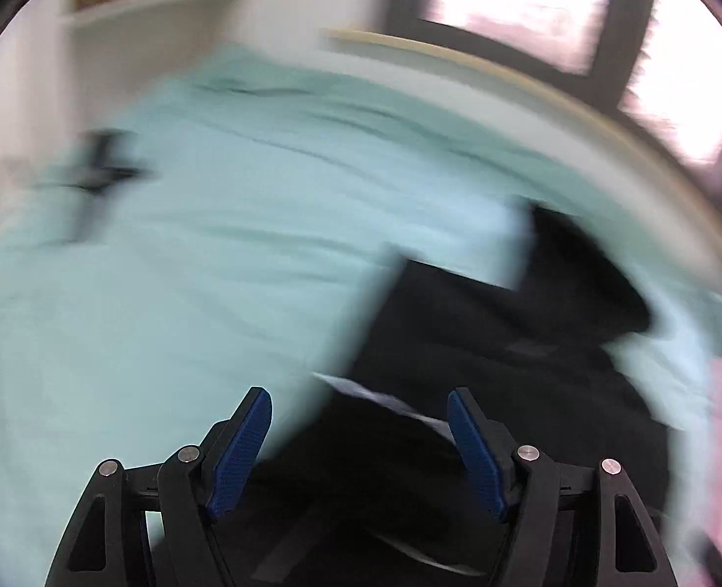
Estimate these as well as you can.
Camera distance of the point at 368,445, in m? Maybe 0.22 meters.
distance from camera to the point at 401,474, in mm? Somewhere near 209 millimeters.
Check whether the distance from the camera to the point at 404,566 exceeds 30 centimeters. No.
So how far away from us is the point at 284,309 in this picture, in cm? That's 31 centimeters.
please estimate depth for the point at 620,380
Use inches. 11 inches from the camera.
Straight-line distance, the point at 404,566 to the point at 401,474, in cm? The distance is about 8 centimeters.
